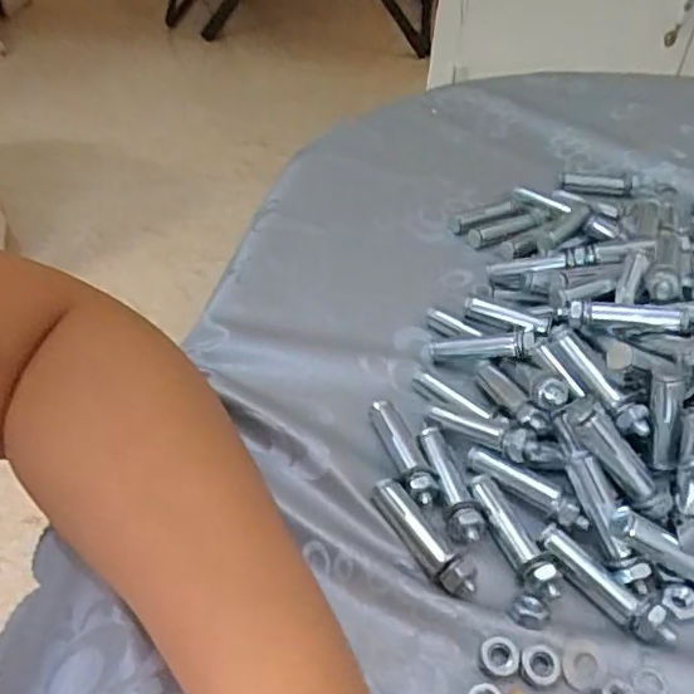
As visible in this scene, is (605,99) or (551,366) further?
(605,99)

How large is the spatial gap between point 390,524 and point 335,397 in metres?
0.073

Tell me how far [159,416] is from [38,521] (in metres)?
1.049

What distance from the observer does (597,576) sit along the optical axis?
0.872 ft

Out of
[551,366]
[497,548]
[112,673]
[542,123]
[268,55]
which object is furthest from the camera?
[268,55]

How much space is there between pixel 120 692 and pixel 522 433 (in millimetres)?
176

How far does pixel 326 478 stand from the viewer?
0.982ft

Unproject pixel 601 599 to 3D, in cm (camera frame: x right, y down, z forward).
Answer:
(9.5, 9.4, 26.4)

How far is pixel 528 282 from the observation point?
36.7 centimetres

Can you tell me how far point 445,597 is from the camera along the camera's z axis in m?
0.261

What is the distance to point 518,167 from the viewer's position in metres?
0.501

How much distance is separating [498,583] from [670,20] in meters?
1.153

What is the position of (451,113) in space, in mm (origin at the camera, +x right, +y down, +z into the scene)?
(81, -180, 547)

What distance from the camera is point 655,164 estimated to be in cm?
49.5

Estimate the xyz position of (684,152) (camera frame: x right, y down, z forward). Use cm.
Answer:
(24.7, -14.2, 51.8)

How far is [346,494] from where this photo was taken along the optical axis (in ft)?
0.965

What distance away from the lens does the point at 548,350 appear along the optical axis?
31.7 centimetres

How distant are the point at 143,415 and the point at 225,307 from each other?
5.79 inches

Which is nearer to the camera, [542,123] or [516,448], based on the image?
[516,448]

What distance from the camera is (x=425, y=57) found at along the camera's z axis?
227.5 centimetres

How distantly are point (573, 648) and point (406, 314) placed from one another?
185 mm

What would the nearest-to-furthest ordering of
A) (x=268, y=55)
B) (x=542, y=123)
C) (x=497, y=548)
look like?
(x=497, y=548), (x=542, y=123), (x=268, y=55)

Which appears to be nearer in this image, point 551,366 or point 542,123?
point 551,366
